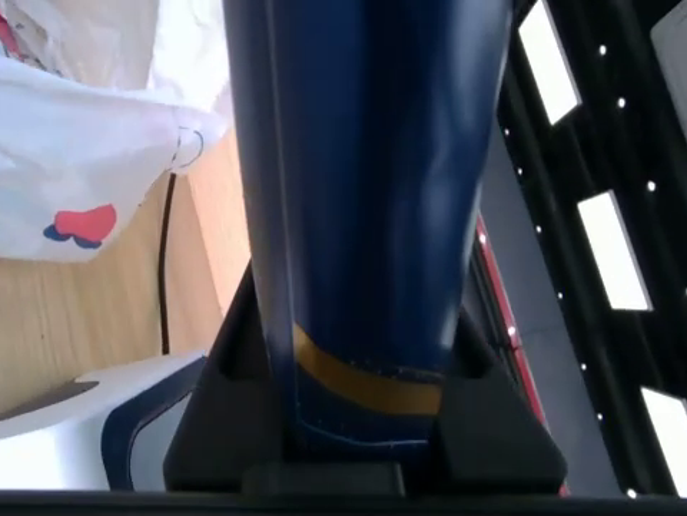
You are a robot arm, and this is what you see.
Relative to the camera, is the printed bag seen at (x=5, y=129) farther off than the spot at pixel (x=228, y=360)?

Yes

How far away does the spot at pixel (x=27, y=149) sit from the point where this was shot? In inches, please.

5.8 in

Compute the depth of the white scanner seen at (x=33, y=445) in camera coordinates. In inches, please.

4.7 in

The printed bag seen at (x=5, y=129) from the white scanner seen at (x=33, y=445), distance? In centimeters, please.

9.8 cm

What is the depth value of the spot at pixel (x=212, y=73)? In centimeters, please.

26.9 cm

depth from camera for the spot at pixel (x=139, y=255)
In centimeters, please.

33.3 cm

